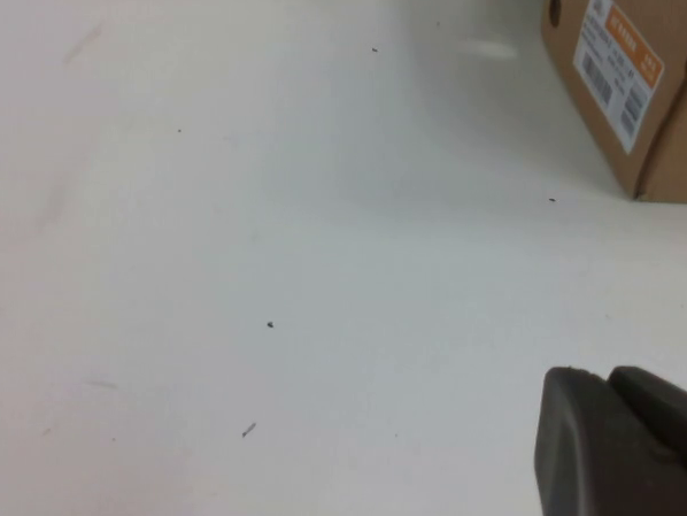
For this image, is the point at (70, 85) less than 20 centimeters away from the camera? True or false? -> False
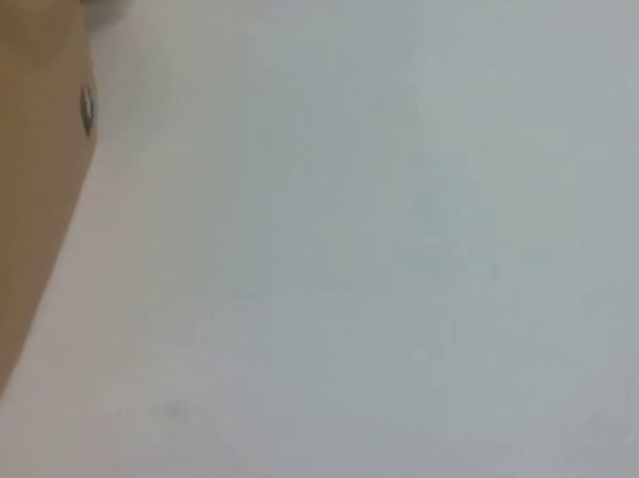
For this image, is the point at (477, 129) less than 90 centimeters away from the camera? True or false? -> True
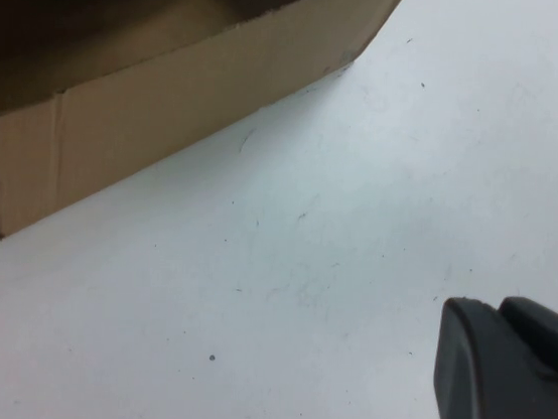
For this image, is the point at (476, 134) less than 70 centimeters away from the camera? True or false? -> True
